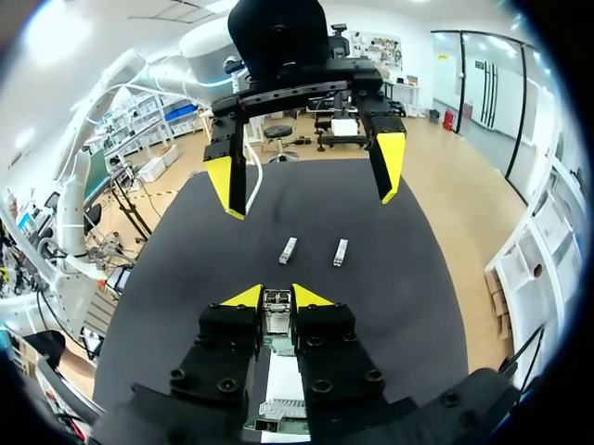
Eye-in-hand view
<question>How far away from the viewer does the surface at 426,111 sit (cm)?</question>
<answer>approximately 316.5 cm</answer>
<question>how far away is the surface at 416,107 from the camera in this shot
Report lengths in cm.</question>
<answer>approximately 309.2 cm</answer>
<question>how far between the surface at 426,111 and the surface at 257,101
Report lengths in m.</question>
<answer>approximately 5.070 m</answer>
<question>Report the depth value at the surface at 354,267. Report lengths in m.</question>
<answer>approximately 0.312 m</answer>
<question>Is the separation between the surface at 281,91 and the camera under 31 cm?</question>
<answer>yes</answer>
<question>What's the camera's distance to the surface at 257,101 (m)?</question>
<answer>approximately 0.136 m</answer>
